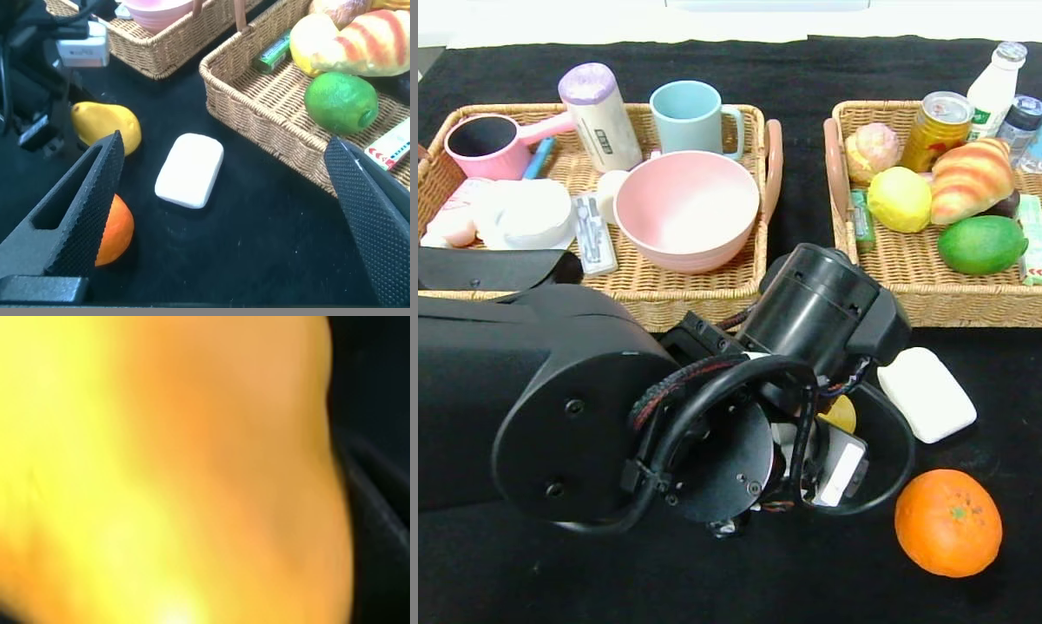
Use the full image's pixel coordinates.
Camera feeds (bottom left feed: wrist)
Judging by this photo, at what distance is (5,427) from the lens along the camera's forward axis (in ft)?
0.22

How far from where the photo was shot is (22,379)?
6.8 centimetres

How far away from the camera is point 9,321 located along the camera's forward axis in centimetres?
7.1

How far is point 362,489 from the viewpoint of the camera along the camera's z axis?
10.3 centimetres

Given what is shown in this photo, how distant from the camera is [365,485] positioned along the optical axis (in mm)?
104

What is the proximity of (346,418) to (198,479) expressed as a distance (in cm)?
9.4

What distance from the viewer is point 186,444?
0.07 m

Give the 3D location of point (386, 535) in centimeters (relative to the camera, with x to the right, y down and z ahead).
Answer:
(2.3, 0.9, 9.8)

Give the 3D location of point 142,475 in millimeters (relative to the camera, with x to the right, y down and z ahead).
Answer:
(-6, 0, 63)

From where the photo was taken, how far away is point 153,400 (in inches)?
2.63

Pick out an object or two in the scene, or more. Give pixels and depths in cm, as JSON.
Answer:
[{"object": "lumpy yellow pear", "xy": [128, 441], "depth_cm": 6.4}]

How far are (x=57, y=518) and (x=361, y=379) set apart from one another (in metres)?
0.10

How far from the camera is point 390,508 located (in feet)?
0.34

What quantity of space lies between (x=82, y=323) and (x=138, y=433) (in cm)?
1.4
